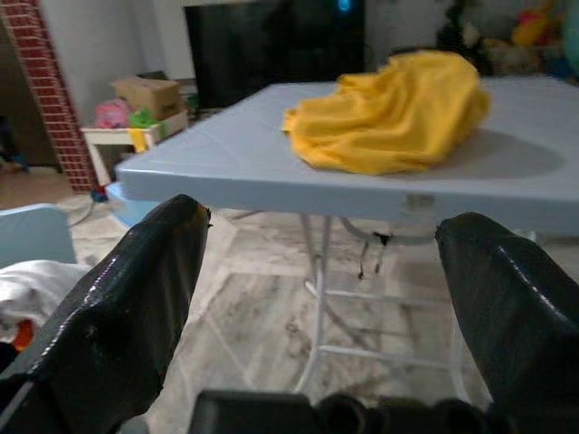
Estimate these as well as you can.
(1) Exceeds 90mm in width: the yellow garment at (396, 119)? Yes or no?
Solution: yes
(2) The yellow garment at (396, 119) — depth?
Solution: 17.4in
